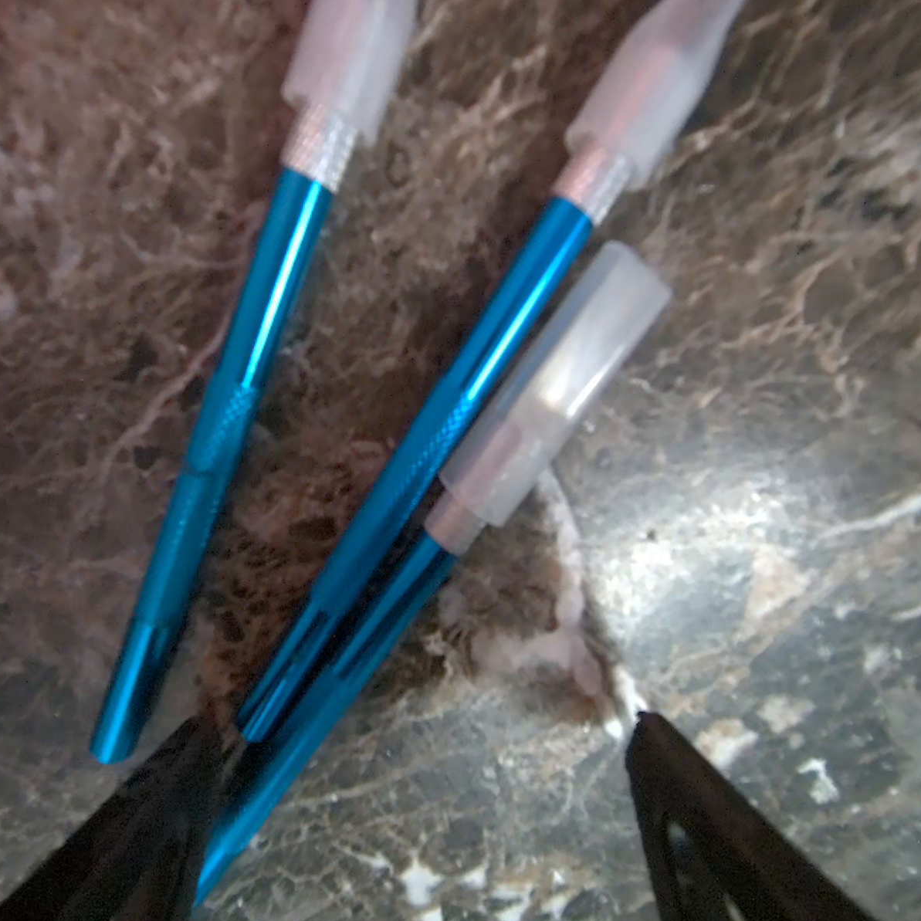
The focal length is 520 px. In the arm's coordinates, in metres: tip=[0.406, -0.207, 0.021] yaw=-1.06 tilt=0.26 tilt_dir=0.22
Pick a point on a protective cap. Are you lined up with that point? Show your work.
Protective cap: at (355, 32)
Where the gripper would land: (420, 718)
Error right in the picture: about -0.008 m
Error up in the picture: about 0.103 m
Picture right, in the arm's axes = (cos(yaw), sin(yaw)) = (cos(-1.06), sin(-1.06)) = (0.489, -0.872)
Picture up, in the arm's axes = (-sin(yaw), cos(yaw)) = (0.872, 0.489)
Move = error right * picture right + error up * picture up = -0.008 * (0.489, -0.872) + 0.103 * (0.872, 0.489) = (0.086, 0.057) m
Target = tip + move = (0.406, -0.207) + (0.086, 0.057) = (0.492, -0.150) m
Distance to move = sqrt(0.086^2 + 0.057^2) = 0.103 m
Lined up (within 0.02 m)? 0.103 >= 0.02, so no
